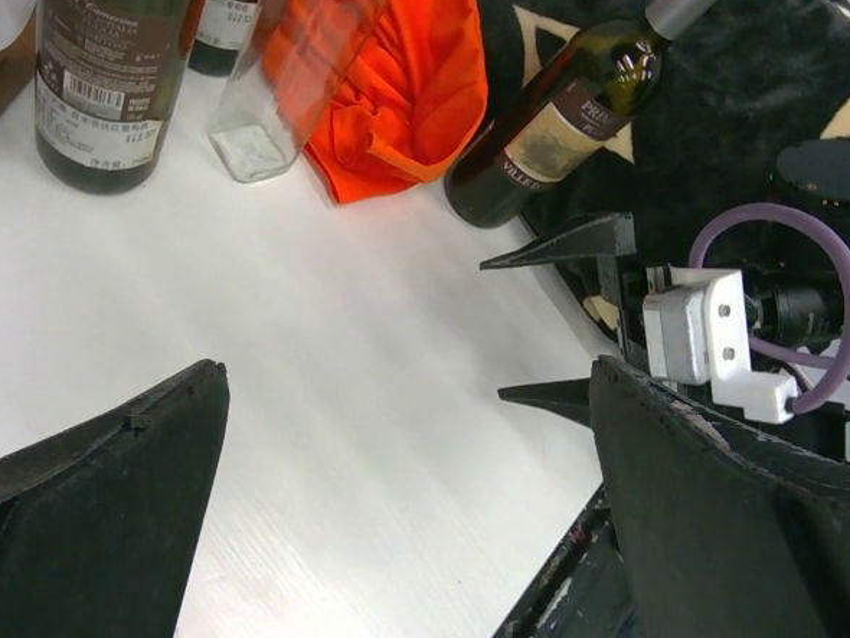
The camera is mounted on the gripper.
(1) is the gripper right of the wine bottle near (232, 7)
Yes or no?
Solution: Yes.
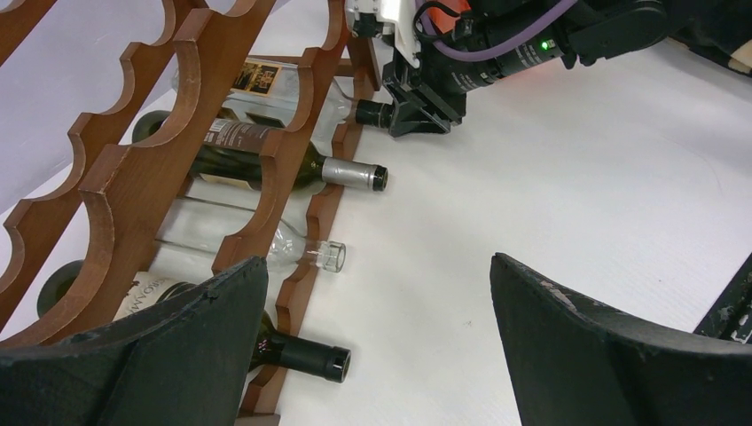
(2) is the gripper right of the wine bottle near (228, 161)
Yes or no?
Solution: Yes.
